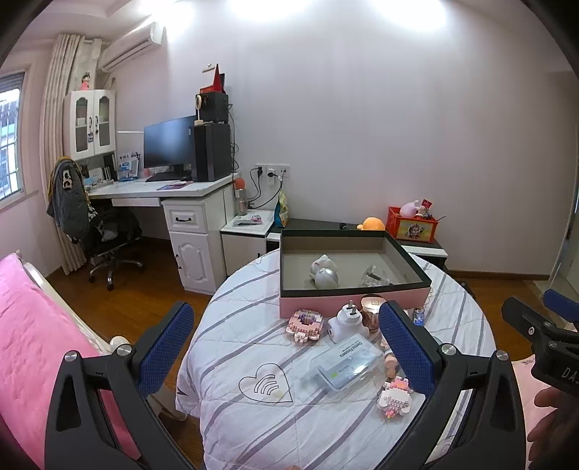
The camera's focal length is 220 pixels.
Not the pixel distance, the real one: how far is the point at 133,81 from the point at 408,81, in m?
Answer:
Approximately 2.405 meters.
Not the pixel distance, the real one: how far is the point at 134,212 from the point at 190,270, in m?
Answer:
Approximately 1.223 meters.
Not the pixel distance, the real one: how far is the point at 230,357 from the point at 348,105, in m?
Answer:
Approximately 1.532 meters.
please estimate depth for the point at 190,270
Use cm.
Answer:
138.4 centimeters, roughly.
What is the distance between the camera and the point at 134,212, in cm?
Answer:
I'd estimate 196.8 centimeters.
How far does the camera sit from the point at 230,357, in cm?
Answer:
27.8 centimeters or so.
